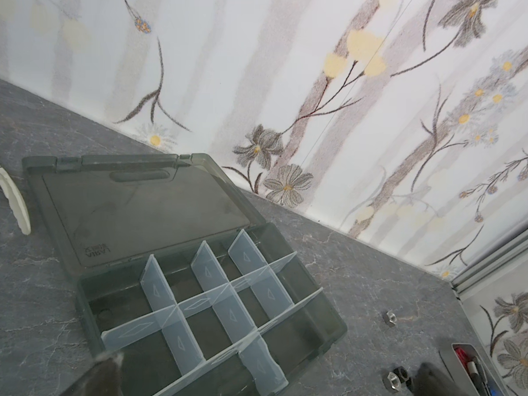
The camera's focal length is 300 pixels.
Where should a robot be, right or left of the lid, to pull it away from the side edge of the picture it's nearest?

Right.

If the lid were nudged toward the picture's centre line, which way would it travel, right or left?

Right.

